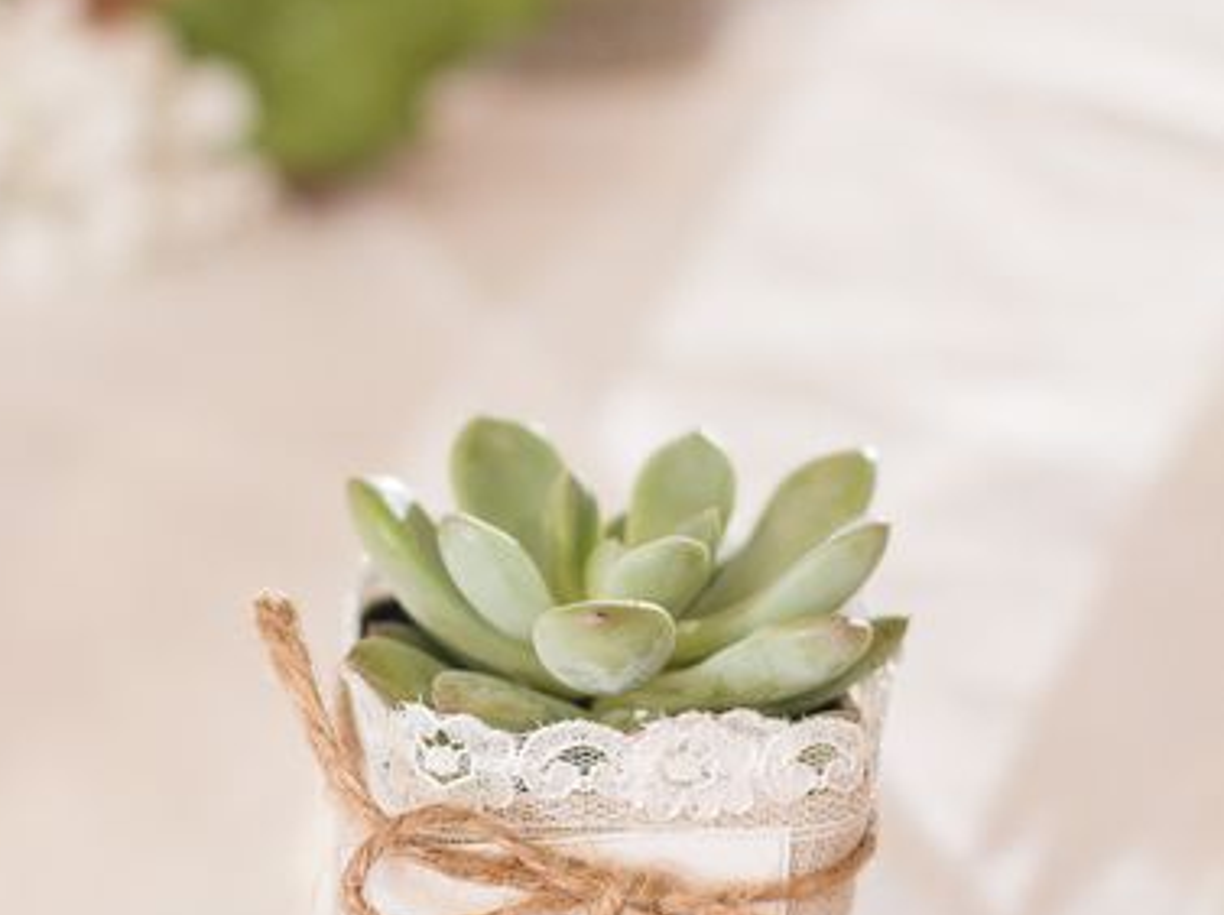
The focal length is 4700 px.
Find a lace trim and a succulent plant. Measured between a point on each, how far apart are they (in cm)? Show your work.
Lace trim: at (624, 767), depth ≈ 47.0 cm
Succulent plant: at (621, 588), depth ≈ 48.1 cm
Gap across the image ≈ 1.8 cm
Depth gap = 48.1 − 47.0 = 1.1 cm
Distance = √(gap across the image² + depth gap²) = √(1.8² + 1.1²) = 2.1 cm
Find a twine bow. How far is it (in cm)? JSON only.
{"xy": [592, 893], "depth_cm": 47.2}
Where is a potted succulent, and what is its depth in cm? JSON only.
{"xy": [602, 841], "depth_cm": 47.3}
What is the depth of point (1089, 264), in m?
0.723
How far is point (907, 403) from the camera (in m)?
0.682
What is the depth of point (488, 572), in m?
0.474
